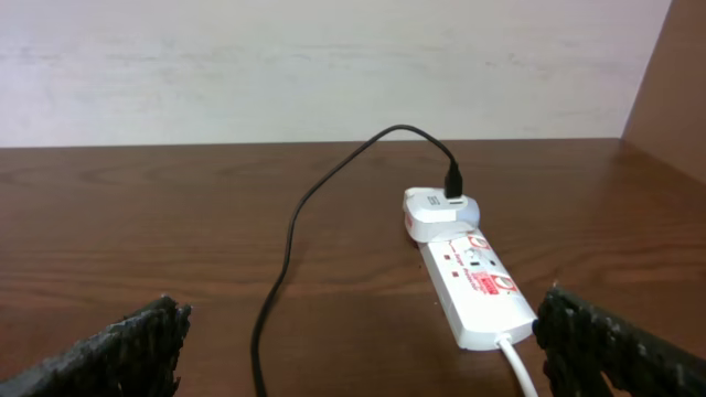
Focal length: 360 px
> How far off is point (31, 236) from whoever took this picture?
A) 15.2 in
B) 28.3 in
A)
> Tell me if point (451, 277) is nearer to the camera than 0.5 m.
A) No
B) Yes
B)
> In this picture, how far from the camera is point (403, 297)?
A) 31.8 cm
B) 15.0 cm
A)
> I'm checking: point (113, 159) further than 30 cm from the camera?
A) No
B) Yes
B)
